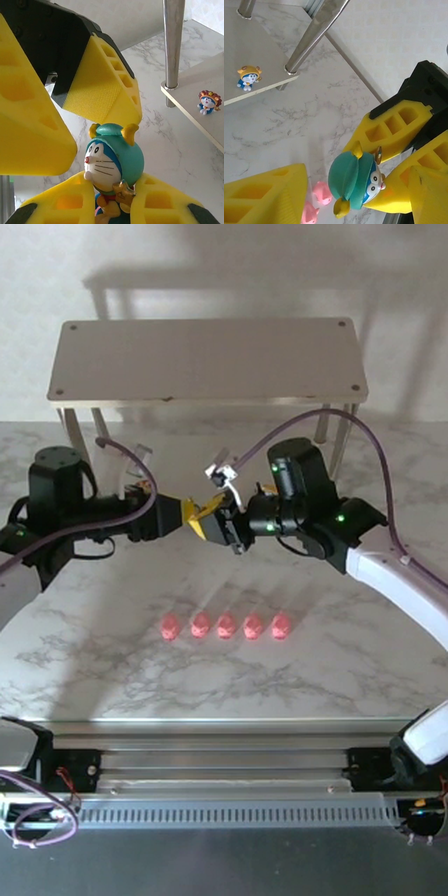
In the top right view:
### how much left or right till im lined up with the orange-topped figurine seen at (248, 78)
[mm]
left 182 mm

